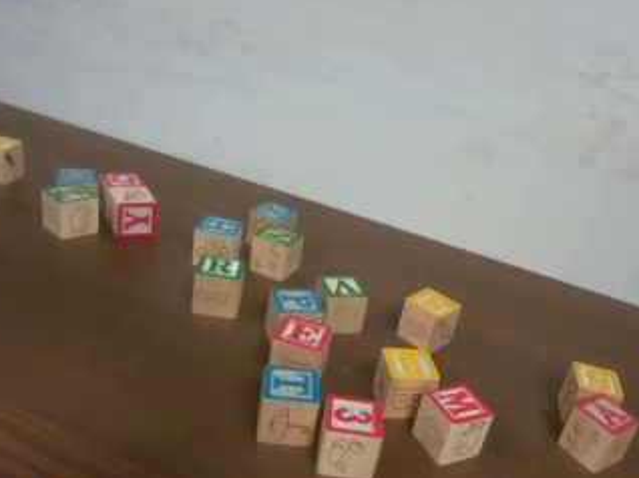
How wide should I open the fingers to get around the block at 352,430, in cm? 3.0 centimeters
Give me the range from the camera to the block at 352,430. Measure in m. 0.328 meters
